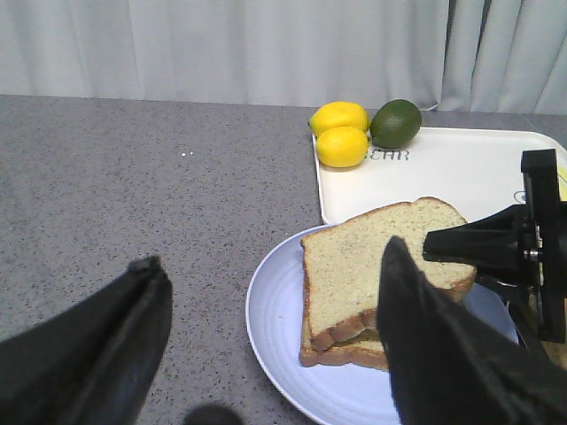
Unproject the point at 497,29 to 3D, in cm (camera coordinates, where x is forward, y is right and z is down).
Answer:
(70.4, 34.3, -26.2)

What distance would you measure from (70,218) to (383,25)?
1.761 feet

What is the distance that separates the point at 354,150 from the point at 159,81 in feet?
1.22

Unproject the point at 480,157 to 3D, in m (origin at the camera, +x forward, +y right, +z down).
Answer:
(0.649, 0.292, -0.053)

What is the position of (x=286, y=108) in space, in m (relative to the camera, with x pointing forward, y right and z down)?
(0.768, 0.004, -0.149)

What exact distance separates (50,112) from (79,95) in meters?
0.07

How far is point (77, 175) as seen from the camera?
0.57 meters

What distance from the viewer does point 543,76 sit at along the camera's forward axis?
754 millimetres

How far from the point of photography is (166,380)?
0.34 m

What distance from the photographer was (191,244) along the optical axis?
1.546 ft

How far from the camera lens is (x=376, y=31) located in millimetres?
703

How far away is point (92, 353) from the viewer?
0.08 metres

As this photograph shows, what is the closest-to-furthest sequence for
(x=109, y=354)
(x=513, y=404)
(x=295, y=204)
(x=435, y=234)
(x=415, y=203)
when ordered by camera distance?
(x=513, y=404), (x=109, y=354), (x=435, y=234), (x=415, y=203), (x=295, y=204)

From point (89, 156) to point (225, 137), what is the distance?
19.4 centimetres

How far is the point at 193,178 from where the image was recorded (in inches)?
22.68

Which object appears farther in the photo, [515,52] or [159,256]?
[515,52]

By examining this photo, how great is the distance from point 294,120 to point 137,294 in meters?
0.64

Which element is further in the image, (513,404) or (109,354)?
(109,354)

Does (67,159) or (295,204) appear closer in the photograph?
(295,204)

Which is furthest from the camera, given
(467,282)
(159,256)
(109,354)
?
(159,256)

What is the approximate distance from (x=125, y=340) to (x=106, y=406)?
13mm

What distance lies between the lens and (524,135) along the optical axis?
697 millimetres

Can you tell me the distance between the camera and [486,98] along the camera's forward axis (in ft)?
2.54
